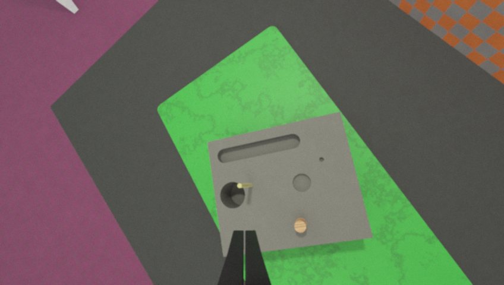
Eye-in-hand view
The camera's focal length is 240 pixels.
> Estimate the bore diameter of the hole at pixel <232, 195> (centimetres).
4
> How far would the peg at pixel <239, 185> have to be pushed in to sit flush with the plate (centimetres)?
6
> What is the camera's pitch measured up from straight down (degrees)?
16
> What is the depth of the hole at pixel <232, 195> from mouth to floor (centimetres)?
5
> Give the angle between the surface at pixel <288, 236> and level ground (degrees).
0
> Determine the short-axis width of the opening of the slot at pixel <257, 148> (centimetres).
2
